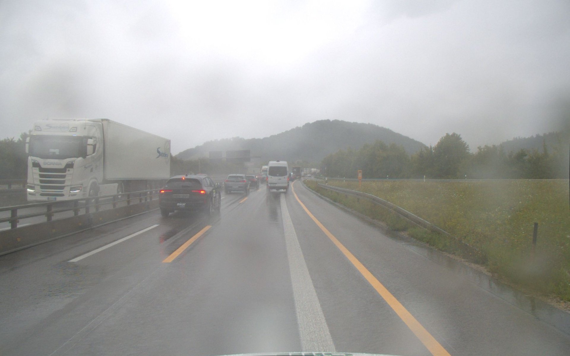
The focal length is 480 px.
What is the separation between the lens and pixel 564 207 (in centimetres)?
1918

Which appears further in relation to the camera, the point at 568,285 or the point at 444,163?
the point at 444,163

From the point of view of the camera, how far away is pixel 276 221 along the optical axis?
40.1m

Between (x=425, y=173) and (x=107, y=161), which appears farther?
(x=425, y=173)

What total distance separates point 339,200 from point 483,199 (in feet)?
26.6

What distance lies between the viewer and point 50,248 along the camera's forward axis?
1060 centimetres

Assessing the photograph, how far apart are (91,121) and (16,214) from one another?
47.1 ft

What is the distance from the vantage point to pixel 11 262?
8108mm

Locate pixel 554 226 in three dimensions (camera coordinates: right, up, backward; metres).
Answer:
(8.29, -1.54, -14.99)

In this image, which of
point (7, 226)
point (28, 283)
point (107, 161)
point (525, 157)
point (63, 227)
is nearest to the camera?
point (28, 283)

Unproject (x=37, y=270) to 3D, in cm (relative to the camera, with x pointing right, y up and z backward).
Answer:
(-561, -203, -1065)

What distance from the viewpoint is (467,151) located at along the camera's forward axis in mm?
72516

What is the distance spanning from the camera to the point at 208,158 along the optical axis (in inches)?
635

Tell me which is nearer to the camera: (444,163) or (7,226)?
(7,226)

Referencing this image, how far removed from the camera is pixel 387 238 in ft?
38.9

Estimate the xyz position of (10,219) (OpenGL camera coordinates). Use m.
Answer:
(-5.42, -0.83, -9.32)

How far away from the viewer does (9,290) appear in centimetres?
926

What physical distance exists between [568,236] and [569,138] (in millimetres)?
47886

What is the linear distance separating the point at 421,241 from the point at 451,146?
209ft

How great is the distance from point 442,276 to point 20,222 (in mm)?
8545

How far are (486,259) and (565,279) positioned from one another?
192 centimetres

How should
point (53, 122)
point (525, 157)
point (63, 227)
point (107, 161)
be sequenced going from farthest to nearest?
point (525, 157) > point (107, 161) > point (53, 122) > point (63, 227)

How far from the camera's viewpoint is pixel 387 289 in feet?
21.1
